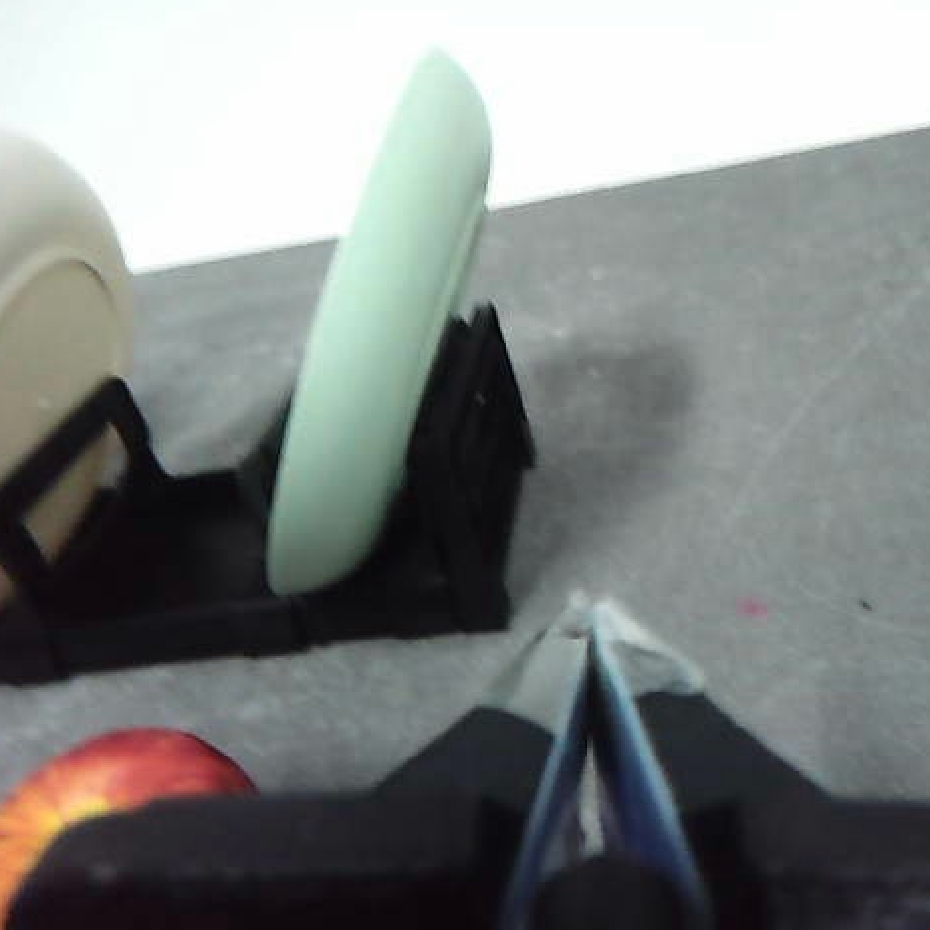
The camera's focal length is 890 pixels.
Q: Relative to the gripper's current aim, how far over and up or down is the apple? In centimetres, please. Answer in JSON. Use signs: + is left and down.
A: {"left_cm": 11.3, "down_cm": 7.8}
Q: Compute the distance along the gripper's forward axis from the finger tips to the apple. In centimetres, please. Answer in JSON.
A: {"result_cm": 5.9}
